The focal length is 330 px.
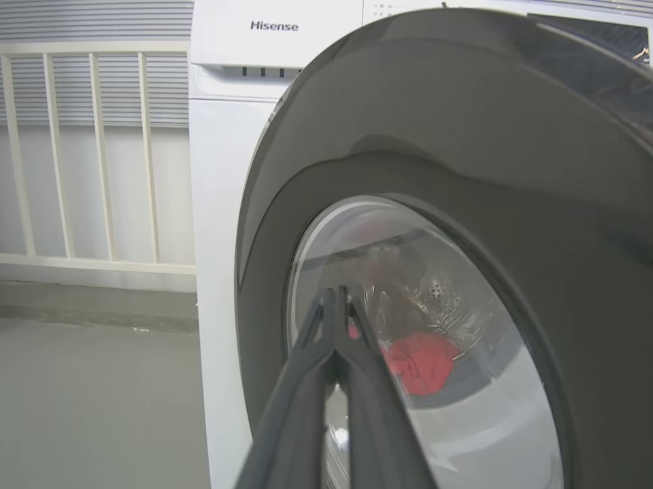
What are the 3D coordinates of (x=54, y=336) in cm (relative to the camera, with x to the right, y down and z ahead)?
(-86.0, 29.2, 107.6)

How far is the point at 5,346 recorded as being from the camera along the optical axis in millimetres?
1013

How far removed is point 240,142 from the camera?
1.252 feet

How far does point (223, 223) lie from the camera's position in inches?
15.70

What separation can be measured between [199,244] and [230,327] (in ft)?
0.363

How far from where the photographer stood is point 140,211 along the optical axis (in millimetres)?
1112

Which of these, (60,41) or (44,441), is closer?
(44,441)

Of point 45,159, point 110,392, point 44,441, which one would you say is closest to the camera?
point 44,441

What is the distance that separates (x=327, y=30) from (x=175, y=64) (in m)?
0.797

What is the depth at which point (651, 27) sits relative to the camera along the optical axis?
33.6 cm

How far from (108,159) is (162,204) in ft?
0.714

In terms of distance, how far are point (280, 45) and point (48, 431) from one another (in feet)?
3.010

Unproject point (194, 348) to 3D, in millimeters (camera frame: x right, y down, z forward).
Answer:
(-399, 319, 1039)

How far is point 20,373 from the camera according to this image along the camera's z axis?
91.2 cm

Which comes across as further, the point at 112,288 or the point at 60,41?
the point at 112,288

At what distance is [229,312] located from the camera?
42.2 cm

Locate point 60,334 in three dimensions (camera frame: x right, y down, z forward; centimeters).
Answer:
(-85.3, 29.0, 109.1)

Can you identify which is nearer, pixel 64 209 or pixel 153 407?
pixel 153 407

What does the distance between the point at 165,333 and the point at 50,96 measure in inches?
31.90

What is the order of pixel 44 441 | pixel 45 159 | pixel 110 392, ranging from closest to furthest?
pixel 44 441, pixel 110 392, pixel 45 159

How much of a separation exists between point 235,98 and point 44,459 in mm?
803

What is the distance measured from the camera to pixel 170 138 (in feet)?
3.395

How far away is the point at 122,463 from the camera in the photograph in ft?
2.197
